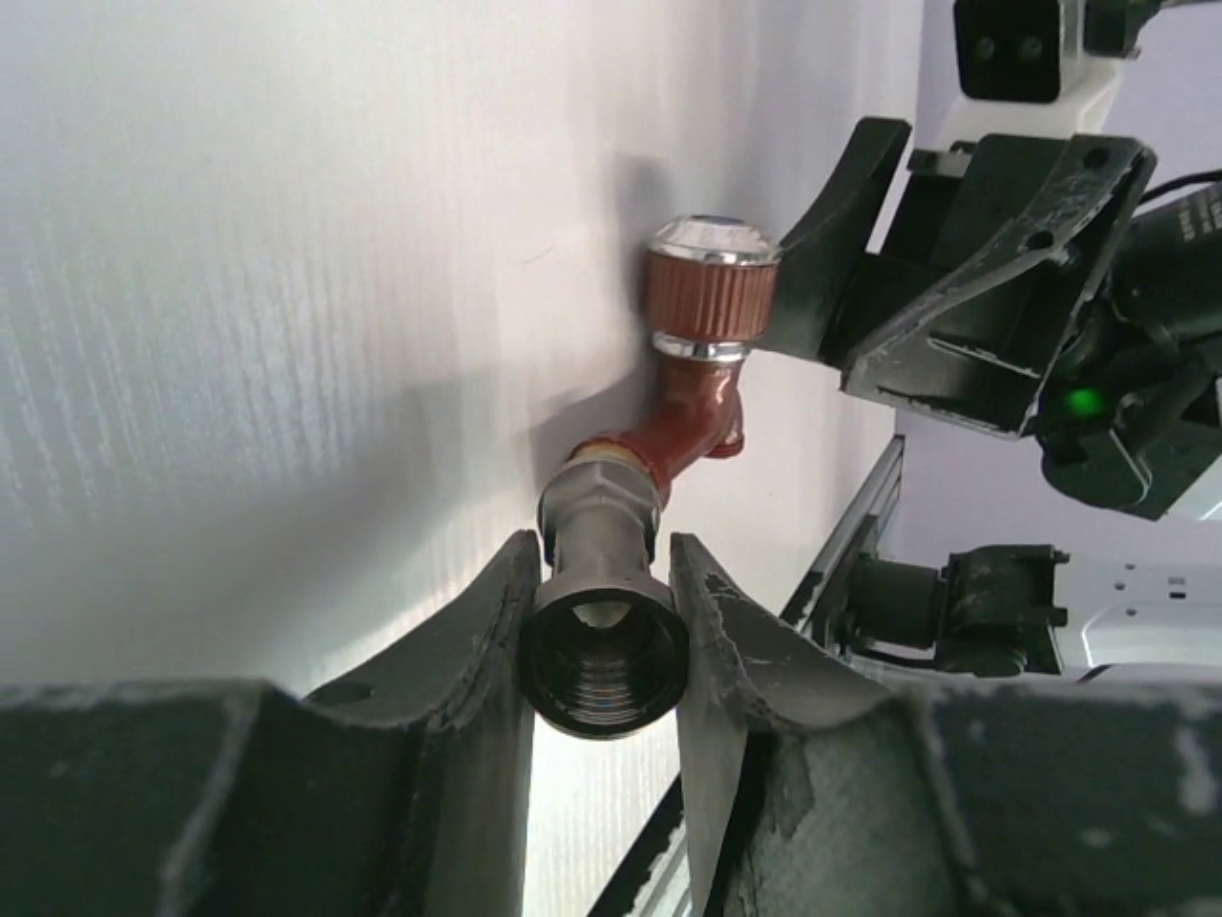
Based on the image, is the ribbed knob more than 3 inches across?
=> No
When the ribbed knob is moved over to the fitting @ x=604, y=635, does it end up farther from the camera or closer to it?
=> closer
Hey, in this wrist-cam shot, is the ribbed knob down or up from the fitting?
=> up
